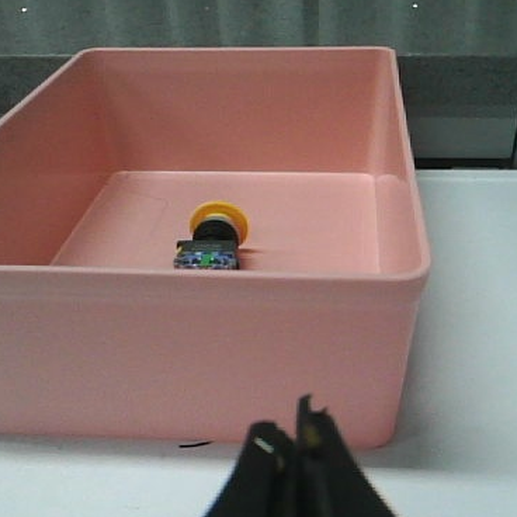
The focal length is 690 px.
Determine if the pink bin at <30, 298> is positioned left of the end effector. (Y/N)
Y
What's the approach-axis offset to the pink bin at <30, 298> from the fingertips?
0.162 m
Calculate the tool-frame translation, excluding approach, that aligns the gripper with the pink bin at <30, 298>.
0.105 m to the left / 0.034 m down
